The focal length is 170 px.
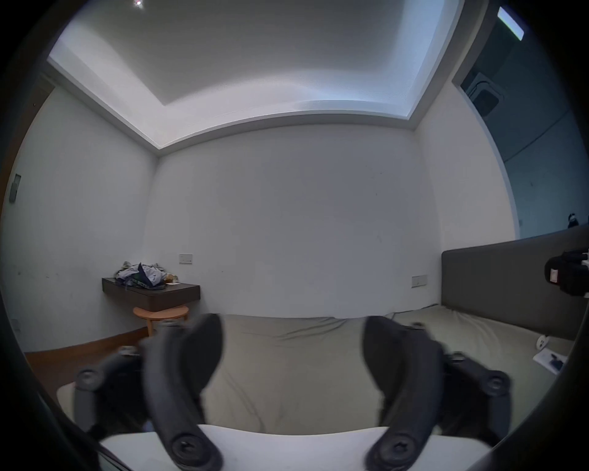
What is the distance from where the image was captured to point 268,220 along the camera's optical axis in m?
1.48

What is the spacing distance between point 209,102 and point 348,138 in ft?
5.37

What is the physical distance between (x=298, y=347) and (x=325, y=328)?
322 mm

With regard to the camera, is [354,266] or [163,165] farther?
[163,165]

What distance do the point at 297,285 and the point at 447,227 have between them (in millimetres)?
1459

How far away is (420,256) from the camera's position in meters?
1.30

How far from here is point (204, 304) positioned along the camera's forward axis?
4.728 feet

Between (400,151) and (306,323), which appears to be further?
(400,151)

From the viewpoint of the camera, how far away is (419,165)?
1.41 meters

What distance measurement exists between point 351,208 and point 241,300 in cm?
123.2

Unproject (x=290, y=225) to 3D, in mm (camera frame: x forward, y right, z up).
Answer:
(1456, -34, 95)

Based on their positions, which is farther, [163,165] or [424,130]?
[163,165]

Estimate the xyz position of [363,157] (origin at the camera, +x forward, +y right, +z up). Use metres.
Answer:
(1.479, 0.654, 0.752)

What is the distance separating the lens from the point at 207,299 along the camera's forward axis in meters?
1.44

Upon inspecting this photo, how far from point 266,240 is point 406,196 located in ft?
4.41

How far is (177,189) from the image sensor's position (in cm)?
165.0

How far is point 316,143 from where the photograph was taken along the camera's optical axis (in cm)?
154.6

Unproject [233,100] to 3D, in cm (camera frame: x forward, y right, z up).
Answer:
(151.5, -69.6, 155.5)

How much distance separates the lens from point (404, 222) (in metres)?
1.35

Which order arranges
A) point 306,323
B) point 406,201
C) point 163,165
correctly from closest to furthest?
point 306,323 < point 406,201 < point 163,165

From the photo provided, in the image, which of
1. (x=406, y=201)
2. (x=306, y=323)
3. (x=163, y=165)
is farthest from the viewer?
(x=163, y=165)

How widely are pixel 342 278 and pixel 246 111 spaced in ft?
6.54

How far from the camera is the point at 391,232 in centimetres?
135.8
